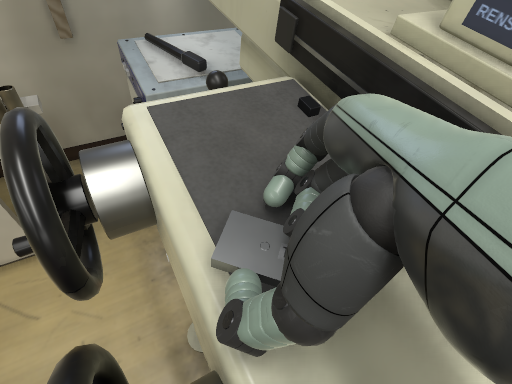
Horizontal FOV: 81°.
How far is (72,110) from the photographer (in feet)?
4.099

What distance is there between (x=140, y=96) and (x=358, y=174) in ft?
2.930

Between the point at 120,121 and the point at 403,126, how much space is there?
149.5 centimetres

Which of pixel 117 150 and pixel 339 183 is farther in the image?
pixel 117 150

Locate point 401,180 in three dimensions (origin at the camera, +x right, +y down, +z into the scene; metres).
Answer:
(0.040, -0.003, 0.081)

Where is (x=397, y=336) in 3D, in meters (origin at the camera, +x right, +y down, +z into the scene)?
(0.086, 0.088, 0.181)

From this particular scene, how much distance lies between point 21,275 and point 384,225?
1322mm

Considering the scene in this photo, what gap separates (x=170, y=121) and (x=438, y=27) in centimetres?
28.2

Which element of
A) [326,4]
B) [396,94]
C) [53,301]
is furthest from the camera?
[53,301]

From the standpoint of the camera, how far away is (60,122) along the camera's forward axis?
4.138ft

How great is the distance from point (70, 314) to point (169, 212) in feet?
3.336

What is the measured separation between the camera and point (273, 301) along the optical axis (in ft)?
0.398

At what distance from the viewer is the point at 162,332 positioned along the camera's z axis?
98.1cm

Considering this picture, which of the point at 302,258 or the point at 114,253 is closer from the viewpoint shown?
the point at 302,258

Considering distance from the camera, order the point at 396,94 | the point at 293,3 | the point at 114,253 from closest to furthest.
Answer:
the point at 396,94
the point at 293,3
the point at 114,253

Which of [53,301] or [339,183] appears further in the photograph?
[53,301]

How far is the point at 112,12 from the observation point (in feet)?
3.507

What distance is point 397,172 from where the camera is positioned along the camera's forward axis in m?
0.084

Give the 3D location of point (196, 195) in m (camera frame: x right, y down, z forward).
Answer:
(-0.046, 0.003, 0.231)

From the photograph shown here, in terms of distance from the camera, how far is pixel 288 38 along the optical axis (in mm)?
347

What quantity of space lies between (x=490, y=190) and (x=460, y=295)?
0.023m

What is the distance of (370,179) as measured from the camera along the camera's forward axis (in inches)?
3.57

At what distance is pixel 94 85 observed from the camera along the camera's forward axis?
1219 millimetres
